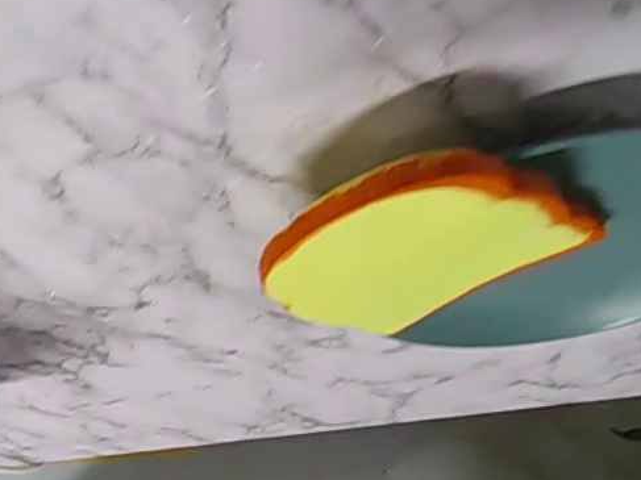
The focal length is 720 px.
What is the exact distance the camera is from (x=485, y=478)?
75.0cm

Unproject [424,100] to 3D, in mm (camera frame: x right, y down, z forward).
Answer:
(33, -46, 264)

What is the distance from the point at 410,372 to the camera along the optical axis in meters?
0.499

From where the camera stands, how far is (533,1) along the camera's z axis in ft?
0.763

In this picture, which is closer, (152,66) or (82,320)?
(152,66)

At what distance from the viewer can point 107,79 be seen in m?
0.235

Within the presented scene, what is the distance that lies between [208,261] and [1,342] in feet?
0.514

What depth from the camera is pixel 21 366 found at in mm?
433

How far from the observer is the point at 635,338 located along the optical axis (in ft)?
1.544

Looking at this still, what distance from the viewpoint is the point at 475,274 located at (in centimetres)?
33.3

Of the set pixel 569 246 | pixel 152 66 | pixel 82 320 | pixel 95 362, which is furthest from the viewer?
pixel 95 362

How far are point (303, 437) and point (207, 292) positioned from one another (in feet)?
1.651

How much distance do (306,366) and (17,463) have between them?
35.2 cm

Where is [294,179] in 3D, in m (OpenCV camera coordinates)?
(-0.012, -0.023, 0.293)

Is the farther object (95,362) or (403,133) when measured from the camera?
(95,362)

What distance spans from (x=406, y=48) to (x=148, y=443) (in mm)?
474

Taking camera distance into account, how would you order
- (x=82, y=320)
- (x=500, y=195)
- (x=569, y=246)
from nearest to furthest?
(x=500, y=195) < (x=569, y=246) < (x=82, y=320)

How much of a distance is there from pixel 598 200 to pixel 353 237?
0.347 feet

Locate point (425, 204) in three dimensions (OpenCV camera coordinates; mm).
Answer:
(33, -11, 251)

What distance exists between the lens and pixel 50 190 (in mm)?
281

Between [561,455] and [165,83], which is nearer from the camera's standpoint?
[165,83]

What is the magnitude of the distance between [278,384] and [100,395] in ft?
0.422

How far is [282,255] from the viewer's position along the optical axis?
0.261m
